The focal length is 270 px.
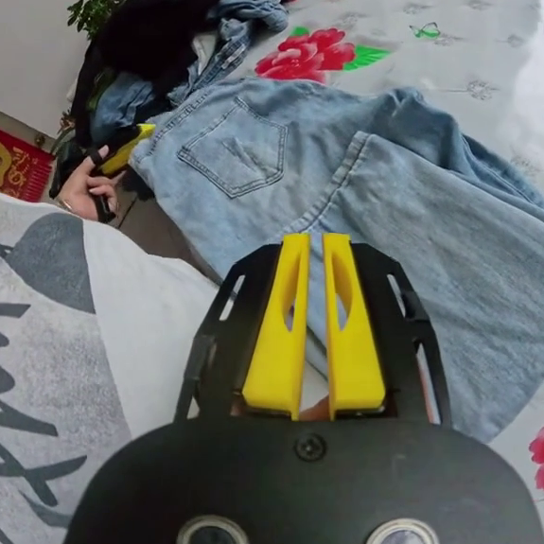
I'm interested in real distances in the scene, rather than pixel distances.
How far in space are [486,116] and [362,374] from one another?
29.9cm

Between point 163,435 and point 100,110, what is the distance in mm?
763

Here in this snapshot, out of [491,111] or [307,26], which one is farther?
[307,26]

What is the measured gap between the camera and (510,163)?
0.572 feet

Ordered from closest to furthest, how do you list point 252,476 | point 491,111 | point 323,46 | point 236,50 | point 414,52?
point 252,476, point 491,111, point 414,52, point 323,46, point 236,50

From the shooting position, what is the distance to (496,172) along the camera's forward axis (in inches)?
7.14

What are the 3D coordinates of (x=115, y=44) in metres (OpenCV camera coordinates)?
(-0.413, -0.546, 0.447)

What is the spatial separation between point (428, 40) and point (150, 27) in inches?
22.53

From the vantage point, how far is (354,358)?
68 millimetres

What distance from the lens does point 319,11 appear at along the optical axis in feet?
1.126

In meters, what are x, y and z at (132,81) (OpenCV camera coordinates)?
(-0.348, -0.439, 0.488)

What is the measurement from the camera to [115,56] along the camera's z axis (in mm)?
467

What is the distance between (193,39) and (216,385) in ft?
2.181

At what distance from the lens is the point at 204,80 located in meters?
0.442

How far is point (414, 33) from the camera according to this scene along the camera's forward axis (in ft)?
0.787

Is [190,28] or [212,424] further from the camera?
[190,28]

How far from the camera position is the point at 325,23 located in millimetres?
329

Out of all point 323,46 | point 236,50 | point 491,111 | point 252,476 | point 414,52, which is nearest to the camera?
point 252,476

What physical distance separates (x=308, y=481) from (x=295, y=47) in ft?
1.704

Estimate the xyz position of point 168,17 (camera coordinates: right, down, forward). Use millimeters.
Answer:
(-241, -533, 383)

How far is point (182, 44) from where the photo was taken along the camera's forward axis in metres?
0.434

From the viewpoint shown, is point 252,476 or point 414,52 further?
point 414,52

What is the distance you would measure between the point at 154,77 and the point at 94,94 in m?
0.220
